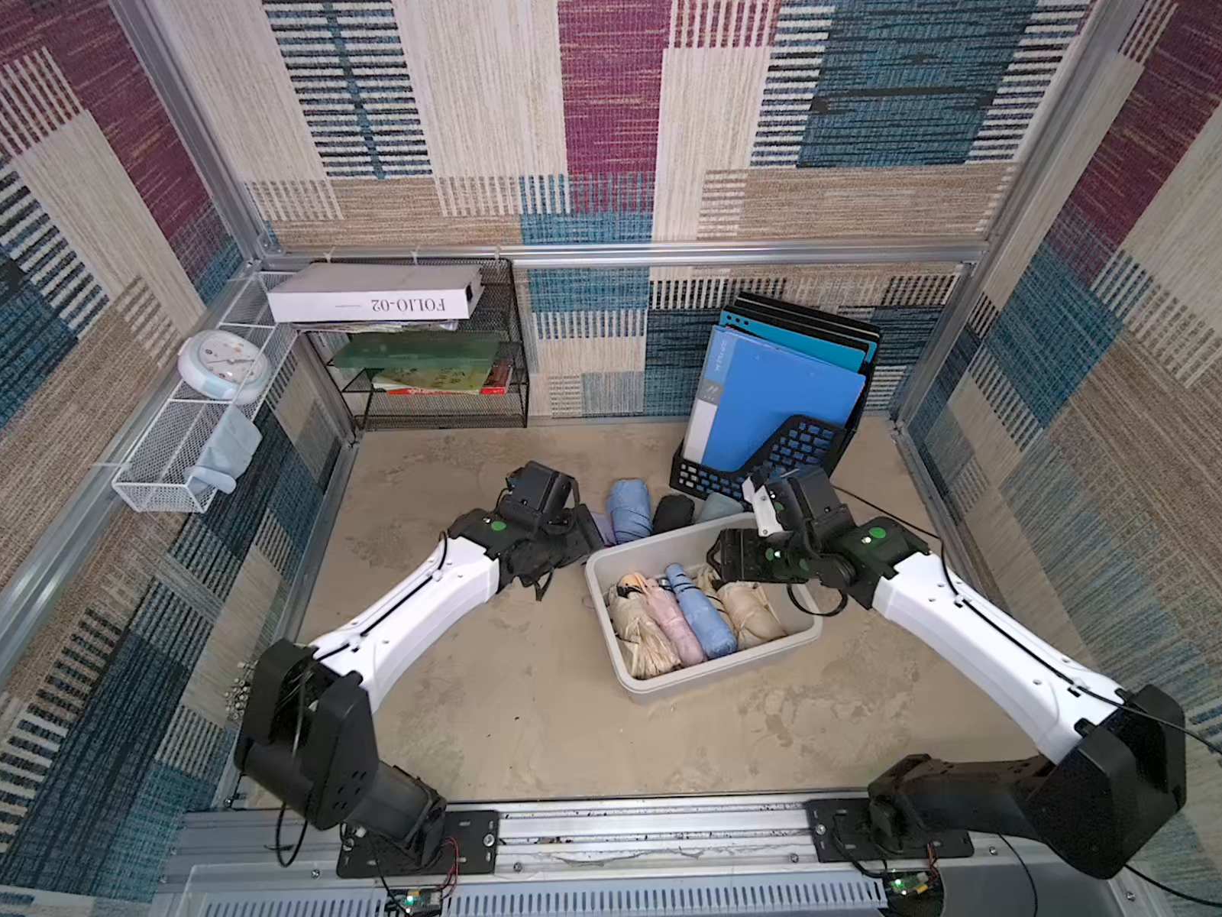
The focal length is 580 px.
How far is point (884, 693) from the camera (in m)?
0.871
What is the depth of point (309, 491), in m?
1.121
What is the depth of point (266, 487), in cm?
97.4
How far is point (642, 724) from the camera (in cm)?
84.9
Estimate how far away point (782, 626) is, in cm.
88.7
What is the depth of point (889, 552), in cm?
55.9
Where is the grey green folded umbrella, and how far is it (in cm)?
(716, 505), 105.1 cm
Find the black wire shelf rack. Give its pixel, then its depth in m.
(468, 373), 1.038 m
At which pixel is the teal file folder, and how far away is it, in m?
(850, 351), 0.893 m
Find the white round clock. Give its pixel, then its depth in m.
(233, 366), 0.770 m
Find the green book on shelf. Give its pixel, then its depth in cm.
(360, 350), 99.4 cm
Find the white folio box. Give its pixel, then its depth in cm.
(318, 293), 81.2 cm
